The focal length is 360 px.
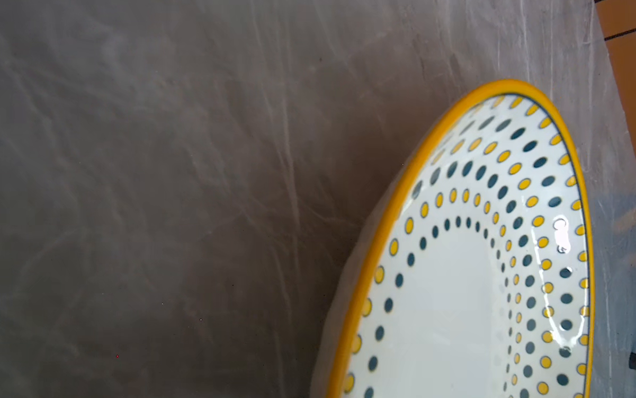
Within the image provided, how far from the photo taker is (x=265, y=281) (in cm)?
10.9

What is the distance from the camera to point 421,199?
0.138 meters

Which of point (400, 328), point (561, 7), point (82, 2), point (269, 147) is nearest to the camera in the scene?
point (82, 2)

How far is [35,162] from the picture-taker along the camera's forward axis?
0.081 m

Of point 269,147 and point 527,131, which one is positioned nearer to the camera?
point 269,147

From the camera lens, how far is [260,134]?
0.110 m

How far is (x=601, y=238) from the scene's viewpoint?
0.287 meters

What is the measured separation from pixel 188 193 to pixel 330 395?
60mm

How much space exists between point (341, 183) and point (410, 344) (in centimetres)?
6.7

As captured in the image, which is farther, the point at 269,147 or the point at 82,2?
the point at 269,147

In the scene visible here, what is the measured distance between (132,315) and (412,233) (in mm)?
97

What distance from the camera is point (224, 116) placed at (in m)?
0.104

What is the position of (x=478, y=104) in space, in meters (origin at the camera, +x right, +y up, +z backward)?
(0.054, 0.029, -0.118)

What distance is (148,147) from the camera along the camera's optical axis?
0.306ft

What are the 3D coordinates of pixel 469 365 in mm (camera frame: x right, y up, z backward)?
(73, -75, -160)

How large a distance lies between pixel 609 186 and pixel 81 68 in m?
0.377

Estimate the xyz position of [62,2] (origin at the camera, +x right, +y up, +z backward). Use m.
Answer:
(-0.056, 0.040, -0.085)

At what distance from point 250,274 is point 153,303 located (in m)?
0.026

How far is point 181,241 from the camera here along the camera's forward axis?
0.316ft

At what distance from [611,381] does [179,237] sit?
40.9 cm

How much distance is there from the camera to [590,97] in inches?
10.67

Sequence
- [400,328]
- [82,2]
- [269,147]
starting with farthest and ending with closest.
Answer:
1. [400,328]
2. [269,147]
3. [82,2]

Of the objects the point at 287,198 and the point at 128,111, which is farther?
the point at 287,198
